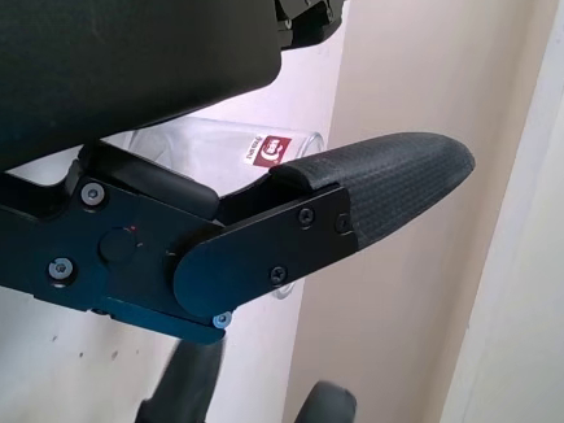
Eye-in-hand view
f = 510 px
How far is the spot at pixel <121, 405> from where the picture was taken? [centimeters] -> 25.7 centimeters.
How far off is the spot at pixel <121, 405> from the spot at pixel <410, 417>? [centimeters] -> 70.5 centimeters.
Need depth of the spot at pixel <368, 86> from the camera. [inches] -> 26.2 inches.
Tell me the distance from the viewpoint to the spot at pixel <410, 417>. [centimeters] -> 85.7 centimeters.
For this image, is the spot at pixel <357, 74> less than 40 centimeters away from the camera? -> No.
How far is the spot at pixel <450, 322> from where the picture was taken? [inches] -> 30.2 inches.
